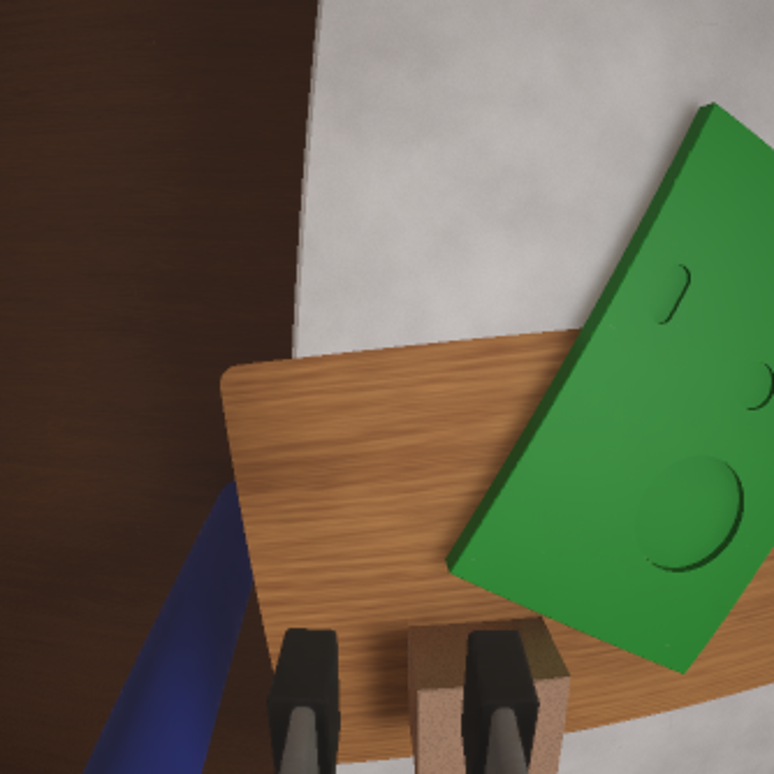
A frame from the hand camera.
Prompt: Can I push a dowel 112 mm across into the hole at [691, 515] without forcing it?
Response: no

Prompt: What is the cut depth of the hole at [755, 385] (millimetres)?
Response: 3 mm

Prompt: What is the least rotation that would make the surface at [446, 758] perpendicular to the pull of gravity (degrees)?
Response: 0 degrees

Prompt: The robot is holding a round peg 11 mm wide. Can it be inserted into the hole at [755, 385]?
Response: yes

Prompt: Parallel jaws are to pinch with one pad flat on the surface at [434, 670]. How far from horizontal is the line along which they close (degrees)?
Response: 0 degrees

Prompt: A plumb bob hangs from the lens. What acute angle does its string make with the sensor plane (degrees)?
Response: 78 degrees

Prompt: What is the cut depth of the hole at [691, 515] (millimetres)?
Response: 5 mm

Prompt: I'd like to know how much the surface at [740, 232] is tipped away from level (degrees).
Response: 0 degrees

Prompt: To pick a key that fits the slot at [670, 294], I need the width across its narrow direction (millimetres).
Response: 11 mm

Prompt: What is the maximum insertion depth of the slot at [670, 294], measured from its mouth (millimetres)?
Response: 3 mm

